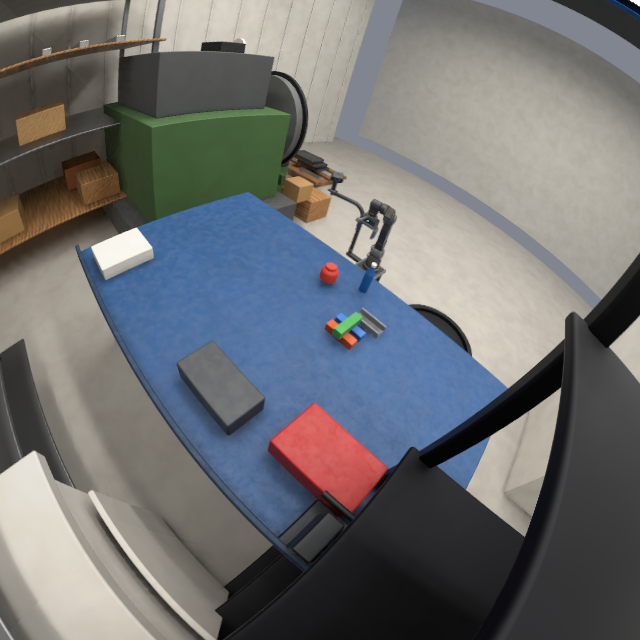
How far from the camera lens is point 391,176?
6714mm

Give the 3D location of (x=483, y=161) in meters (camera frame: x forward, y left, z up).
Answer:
(7.101, -4.887, 4.738)

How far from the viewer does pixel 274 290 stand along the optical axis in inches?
67.15

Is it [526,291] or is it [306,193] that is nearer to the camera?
[306,193]

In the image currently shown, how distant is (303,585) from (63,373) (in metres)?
2.539

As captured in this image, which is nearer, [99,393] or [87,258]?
[87,258]

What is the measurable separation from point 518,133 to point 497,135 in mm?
660

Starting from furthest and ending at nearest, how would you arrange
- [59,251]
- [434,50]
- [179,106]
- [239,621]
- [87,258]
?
[434,50] → [59,251] → [179,106] → [87,258] → [239,621]

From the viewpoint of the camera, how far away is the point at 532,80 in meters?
4.747

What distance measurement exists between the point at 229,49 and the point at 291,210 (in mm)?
2132

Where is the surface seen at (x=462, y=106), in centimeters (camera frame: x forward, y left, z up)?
(657.6, -425.3, 637.2)

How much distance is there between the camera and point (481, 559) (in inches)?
24.40

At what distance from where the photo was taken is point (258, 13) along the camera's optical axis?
3.411m

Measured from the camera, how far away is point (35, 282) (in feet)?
7.568

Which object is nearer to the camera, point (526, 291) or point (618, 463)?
point (618, 463)

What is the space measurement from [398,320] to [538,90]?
8.858 meters

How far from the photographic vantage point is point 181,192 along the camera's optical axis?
2483 millimetres

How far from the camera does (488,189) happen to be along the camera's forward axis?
24.407 ft

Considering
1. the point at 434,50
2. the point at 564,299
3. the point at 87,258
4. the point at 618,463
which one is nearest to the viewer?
the point at 618,463

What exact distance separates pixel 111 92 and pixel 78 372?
4.344 meters

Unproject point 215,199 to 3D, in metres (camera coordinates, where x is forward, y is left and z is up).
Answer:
(2.872, 1.116, 1.287)

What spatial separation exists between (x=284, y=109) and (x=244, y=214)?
6.430 feet

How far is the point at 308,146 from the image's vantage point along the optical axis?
6.924 metres
